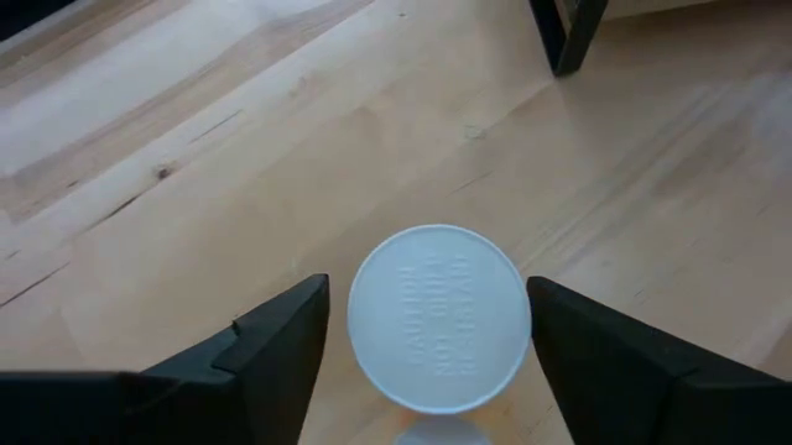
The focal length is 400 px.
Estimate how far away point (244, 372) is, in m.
0.06
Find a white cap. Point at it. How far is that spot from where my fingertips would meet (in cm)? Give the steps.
Where the fingertips would meet: at (435, 296), depth ≈ 11.0 cm
White cap: at (439, 314), depth ≈ 9.7 cm
Forward = object depth − fingertip depth = 9.7 − 11.0 = -1.3 cm
Right of the fingertips ≈ 0.0 cm
Down from the fingertips ≈ 0.2 cm
Distance = √(forward² + right² + down²) = √((-1.3)² + 0.0² + 0.2²) = 1.3 cm
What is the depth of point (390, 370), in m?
0.09
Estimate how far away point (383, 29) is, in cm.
19.6
